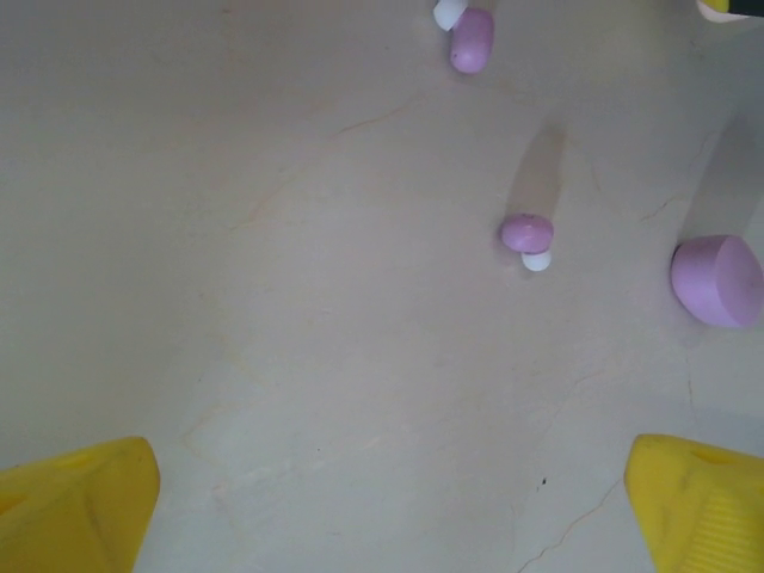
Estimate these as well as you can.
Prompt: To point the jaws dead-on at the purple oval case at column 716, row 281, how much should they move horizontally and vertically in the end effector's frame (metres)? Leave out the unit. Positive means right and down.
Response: (0.163, 0.026)

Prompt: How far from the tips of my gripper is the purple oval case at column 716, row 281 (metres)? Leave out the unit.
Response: 0.217

